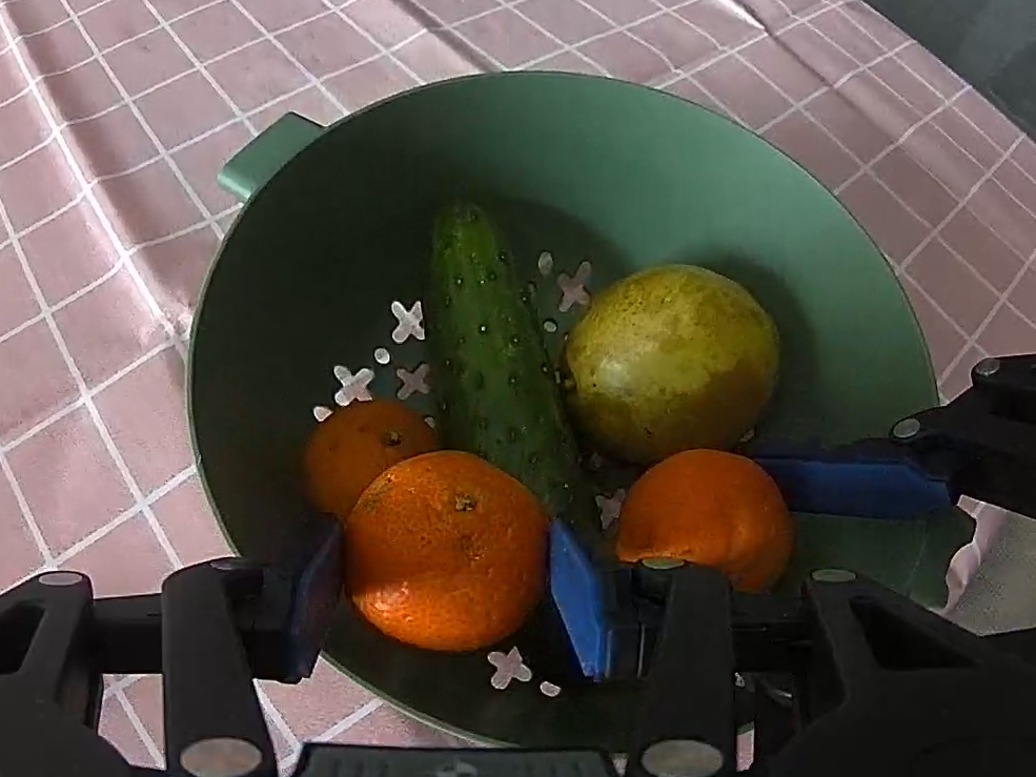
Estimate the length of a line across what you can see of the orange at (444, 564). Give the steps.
Actual size: about 4.0 cm
Opposite edges: (441, 650), (449, 451)
Apparent size = sqrt((449 - 441)^2 + (650 - 451)^2) = 199 px
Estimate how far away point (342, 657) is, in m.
0.144
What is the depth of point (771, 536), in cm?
16.2
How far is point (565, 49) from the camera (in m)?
0.367
